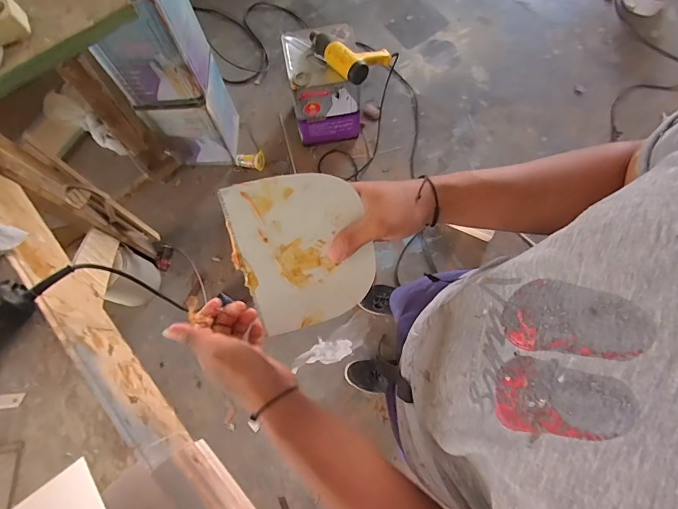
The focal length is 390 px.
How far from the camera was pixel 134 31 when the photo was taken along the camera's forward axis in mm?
965

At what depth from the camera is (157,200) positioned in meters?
1.523

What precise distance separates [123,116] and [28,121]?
62.6 cm

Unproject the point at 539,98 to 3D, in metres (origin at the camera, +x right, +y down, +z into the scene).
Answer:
(0.843, -0.657, 1.645)

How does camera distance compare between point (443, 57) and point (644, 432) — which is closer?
point (644, 432)

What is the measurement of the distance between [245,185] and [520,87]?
1.709 meters

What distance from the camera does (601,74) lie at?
165.4cm

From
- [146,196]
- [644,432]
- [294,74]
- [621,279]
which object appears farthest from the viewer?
[146,196]

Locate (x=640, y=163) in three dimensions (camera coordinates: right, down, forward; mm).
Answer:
(246, -75, 319)

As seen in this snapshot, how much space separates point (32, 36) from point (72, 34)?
0.247 ft

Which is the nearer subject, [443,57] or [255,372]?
[255,372]

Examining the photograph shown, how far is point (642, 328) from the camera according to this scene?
0.196 meters

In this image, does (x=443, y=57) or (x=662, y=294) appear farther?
(x=443, y=57)

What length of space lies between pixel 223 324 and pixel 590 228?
13.69 inches

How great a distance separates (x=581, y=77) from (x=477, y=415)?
1848mm

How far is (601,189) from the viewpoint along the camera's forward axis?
0.348m

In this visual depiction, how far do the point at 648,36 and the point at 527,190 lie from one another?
195.8cm

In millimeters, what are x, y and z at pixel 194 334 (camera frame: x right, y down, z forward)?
(-138, 76, 371)

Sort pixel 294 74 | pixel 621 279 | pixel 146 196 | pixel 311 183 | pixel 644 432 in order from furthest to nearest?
pixel 146 196 > pixel 294 74 > pixel 311 183 > pixel 621 279 > pixel 644 432

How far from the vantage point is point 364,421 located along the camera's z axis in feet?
4.121

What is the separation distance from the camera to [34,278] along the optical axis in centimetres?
61.0

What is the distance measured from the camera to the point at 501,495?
0.749ft

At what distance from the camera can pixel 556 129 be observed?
5.265 ft
